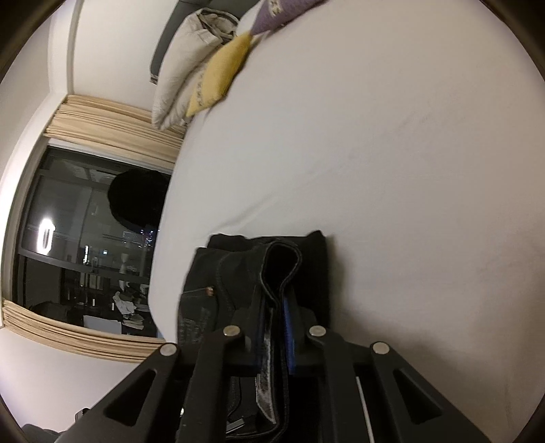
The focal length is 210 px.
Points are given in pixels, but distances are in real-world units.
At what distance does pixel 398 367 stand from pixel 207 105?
96.2 centimetres

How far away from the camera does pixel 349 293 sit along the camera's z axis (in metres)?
0.12

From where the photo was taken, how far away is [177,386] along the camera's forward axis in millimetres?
51

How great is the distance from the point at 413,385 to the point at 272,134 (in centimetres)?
29.0

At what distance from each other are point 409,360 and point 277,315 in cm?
8.0

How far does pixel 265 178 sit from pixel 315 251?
135mm

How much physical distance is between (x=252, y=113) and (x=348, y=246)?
1.115 feet

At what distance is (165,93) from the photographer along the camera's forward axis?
3.644 ft

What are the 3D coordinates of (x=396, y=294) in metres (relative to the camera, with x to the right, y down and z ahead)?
(0.071, 0.033, 0.097)

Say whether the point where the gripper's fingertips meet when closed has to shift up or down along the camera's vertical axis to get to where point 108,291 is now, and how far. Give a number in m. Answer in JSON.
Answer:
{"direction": "down", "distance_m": 0.853}

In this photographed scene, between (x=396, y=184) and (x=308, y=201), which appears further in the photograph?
(x=308, y=201)

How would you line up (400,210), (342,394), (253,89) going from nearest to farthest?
1. (342,394)
2. (400,210)
3. (253,89)

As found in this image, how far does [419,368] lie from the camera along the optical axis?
0.07 m

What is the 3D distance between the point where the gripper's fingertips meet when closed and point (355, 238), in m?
0.07

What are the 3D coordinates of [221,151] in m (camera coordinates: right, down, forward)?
(-0.110, -0.191, 0.444)

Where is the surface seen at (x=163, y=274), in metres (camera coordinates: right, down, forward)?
(-0.418, 0.154, 0.735)

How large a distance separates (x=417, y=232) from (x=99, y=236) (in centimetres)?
286.1

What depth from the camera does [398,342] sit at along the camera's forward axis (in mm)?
87

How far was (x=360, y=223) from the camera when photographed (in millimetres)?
129

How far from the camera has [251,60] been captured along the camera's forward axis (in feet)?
1.81

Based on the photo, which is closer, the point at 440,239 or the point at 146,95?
the point at 440,239

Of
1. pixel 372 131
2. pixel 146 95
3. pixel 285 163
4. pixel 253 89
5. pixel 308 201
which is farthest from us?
pixel 146 95

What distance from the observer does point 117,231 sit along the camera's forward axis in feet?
6.83

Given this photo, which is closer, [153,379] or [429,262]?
[153,379]

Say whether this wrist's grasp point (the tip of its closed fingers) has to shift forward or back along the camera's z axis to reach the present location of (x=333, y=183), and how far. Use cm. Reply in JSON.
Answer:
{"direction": "forward", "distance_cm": 2.7}

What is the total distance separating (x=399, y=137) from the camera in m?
0.11

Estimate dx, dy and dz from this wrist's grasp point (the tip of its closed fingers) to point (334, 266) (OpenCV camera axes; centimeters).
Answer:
(4.4, -1.5, 1.0)
